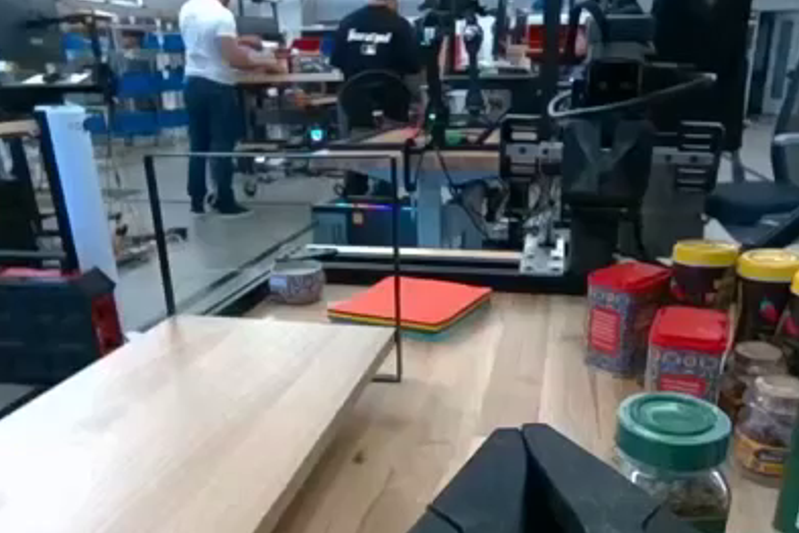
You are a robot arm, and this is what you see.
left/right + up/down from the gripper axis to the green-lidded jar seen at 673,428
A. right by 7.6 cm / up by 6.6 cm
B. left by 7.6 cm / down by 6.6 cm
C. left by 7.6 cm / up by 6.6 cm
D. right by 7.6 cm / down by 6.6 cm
D. right by 7.6 cm / down by 6.6 cm
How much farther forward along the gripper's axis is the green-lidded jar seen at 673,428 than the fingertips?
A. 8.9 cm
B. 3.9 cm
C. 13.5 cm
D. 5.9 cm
C. 13.5 cm
